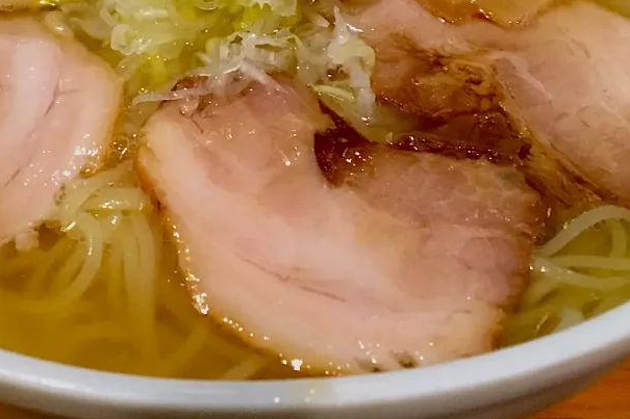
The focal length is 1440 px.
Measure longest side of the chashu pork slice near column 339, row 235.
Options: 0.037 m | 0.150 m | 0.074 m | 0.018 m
0.074 m
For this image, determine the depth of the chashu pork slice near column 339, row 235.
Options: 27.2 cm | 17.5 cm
27.2 cm
